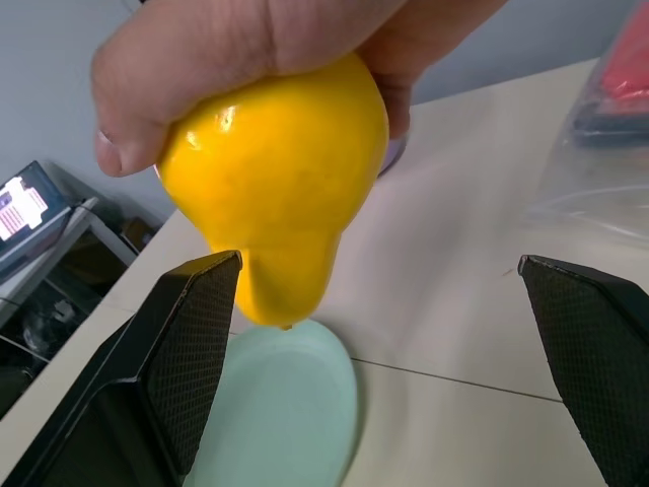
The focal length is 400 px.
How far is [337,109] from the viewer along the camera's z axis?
90 mm

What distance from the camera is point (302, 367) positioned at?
339 millimetres

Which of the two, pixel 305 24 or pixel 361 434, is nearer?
pixel 305 24

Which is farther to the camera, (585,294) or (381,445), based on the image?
(381,445)

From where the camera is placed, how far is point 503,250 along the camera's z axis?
31.8cm

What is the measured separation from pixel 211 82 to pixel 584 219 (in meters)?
0.308

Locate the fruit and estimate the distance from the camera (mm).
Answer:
[279,184], 93 mm

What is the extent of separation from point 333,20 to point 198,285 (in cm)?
5.4

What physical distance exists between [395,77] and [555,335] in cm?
7.6

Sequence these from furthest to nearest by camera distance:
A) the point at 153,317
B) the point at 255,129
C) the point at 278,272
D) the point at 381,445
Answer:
the point at 381,445 > the point at 278,272 > the point at 255,129 > the point at 153,317

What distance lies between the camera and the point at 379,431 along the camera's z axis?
0.896 feet

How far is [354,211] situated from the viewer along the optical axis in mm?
109

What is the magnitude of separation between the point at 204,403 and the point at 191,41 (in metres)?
0.068

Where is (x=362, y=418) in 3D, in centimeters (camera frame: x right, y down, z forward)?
(3.1, 12.6, 28.6)

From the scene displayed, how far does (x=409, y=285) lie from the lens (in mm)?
343

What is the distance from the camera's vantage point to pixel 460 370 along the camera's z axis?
0.273 meters

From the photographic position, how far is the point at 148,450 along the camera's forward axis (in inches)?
2.39

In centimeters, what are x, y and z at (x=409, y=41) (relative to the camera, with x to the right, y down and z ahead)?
(2.2, -4.9, 9.6)
